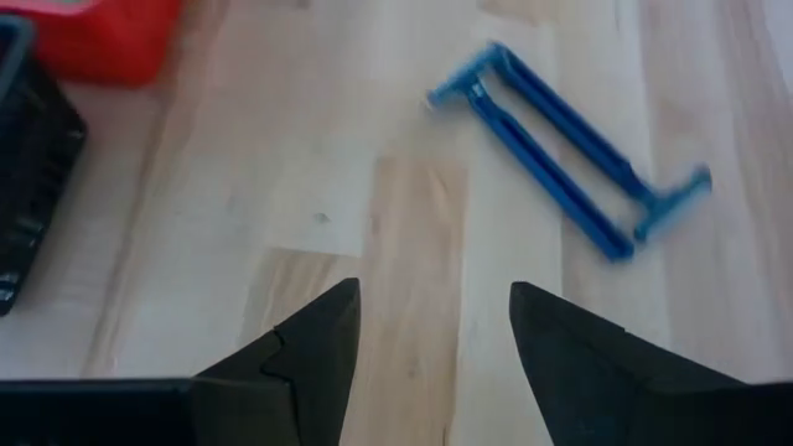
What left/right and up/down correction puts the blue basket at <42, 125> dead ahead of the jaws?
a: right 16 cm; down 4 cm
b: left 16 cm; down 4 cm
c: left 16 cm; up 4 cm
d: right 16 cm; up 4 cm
c: left 16 cm; up 4 cm
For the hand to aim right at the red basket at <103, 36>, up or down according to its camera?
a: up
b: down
a: up
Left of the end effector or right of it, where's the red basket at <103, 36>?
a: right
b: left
b: left
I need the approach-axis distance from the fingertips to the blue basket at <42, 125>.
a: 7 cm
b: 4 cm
a: 7 cm
